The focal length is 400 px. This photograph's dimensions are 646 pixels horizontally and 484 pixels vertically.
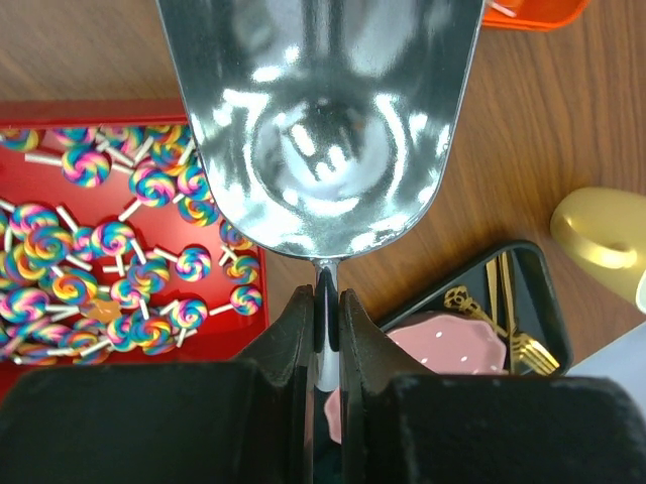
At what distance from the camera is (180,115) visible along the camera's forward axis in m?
0.20

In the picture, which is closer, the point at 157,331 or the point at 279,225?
the point at 279,225

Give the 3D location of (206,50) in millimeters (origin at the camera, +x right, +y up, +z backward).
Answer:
(-28, 44, -88)

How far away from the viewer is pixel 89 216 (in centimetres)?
25.6

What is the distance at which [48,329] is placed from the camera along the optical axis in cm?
27.2

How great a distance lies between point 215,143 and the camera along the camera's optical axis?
10.0 cm

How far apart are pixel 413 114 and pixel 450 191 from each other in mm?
241

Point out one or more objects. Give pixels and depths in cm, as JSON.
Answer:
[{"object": "steel scoop", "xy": [318, 121], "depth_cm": 9.8}]

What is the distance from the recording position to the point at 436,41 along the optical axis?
3.51 inches

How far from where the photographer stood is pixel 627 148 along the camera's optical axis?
13.99 inches

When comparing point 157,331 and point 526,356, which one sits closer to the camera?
point 157,331

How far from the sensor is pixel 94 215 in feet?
0.84

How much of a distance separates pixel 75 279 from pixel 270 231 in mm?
216

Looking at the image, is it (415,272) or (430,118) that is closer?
(430,118)

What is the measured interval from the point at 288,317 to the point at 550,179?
32.6 centimetres

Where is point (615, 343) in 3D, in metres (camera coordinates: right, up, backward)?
(0.375, -0.125, -0.518)

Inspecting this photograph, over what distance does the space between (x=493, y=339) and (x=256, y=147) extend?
36.7 cm

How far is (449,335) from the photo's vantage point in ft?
1.30
